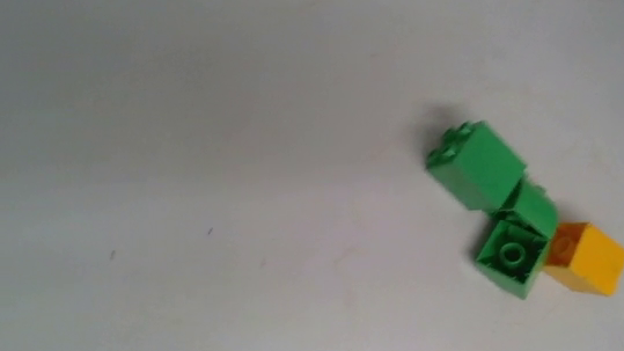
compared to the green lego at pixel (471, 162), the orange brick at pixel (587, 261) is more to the right in this shot.
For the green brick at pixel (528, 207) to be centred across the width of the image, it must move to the left.
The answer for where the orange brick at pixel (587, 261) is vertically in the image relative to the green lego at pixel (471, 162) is down.
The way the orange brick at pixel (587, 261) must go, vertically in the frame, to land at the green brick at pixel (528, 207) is up.
